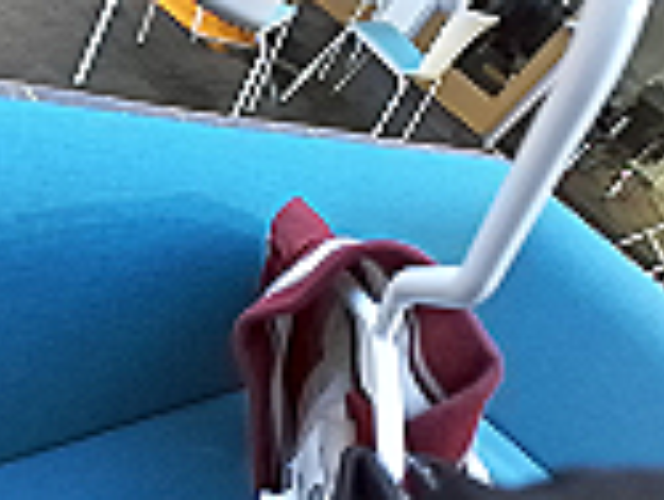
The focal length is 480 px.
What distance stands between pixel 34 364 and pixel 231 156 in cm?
22.1

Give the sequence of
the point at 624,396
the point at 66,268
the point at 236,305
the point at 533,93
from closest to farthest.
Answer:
the point at 66,268 < the point at 236,305 < the point at 624,396 < the point at 533,93

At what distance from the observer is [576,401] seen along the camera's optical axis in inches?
31.55

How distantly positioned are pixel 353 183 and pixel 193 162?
18.6 centimetres

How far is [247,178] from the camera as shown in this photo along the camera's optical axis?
0.40m

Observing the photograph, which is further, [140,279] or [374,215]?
[374,215]

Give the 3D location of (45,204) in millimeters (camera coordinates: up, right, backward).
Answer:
(28, -179, -283)

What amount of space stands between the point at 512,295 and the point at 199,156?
58.9 cm

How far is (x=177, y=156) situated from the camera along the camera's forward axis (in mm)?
349

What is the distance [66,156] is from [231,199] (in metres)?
0.13

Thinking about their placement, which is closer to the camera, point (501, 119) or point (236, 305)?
point (236, 305)

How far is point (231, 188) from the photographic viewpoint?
385mm

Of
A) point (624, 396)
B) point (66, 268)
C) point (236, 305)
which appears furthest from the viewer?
point (624, 396)

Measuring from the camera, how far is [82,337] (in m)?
0.36

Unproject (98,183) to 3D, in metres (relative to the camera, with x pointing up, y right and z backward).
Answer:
(0.044, -0.155, -0.305)

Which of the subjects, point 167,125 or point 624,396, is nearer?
point 167,125

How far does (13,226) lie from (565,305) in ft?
2.44

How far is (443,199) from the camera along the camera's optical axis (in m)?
0.63

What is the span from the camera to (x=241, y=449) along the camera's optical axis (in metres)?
0.54

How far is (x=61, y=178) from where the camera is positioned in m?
0.29

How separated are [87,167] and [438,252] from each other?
0.50 metres

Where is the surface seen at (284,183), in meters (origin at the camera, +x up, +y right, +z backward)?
(0.059, -0.043, -0.424)

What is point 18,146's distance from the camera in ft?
0.88
